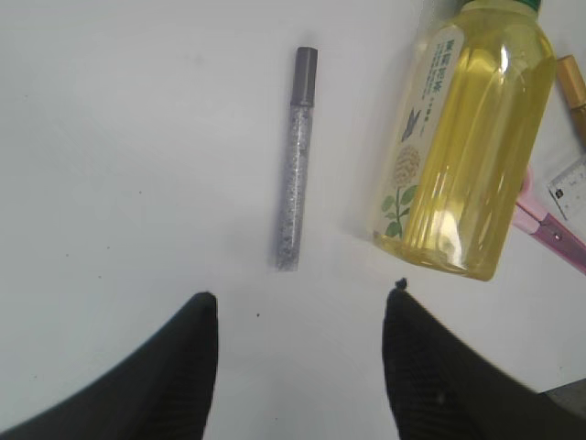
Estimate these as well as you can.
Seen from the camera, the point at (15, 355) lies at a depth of 25 centimeters.
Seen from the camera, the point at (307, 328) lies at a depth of 28 centimeters.
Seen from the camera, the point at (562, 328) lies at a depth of 32 centimeters.
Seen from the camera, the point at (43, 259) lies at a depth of 25 centimeters.
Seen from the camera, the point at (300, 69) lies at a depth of 25 centimeters.
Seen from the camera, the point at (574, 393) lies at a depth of 33 centimeters.
